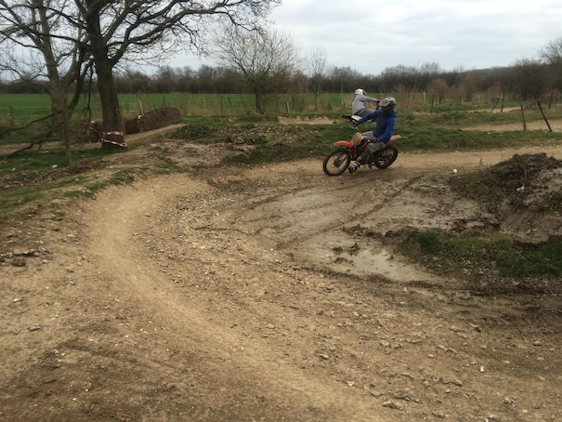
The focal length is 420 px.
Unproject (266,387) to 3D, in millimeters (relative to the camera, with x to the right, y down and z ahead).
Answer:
(-120, 1419, 3406)

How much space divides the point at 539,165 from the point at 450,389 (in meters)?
6.36

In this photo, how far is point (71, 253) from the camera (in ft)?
18.3

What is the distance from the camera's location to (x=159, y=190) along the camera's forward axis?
952 cm

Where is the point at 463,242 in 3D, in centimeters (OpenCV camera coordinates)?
(263, 45, 608)

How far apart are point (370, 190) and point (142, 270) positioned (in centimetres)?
553

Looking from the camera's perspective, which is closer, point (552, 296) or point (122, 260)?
point (552, 296)

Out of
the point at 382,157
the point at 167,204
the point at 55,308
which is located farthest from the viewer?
the point at 382,157

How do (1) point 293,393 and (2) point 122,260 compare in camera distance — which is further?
(2) point 122,260

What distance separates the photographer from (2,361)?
11.4 feet

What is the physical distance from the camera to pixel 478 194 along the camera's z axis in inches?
329

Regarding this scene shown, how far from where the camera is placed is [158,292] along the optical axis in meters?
4.98

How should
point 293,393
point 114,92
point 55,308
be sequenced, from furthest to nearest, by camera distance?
point 114,92 → point 55,308 → point 293,393

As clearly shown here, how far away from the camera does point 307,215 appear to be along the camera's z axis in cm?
806

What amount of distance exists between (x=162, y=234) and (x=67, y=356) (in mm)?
3562

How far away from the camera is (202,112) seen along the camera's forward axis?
24940mm

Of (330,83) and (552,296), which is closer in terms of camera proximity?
(552,296)

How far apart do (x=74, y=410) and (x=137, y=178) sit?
725cm

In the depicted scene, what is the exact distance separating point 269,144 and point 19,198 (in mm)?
6877

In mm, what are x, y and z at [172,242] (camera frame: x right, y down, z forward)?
(-1714, 490, 6680)

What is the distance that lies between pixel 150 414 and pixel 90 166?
9155 mm

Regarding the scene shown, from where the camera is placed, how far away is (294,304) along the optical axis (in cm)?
492

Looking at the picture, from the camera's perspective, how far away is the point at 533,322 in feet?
14.7
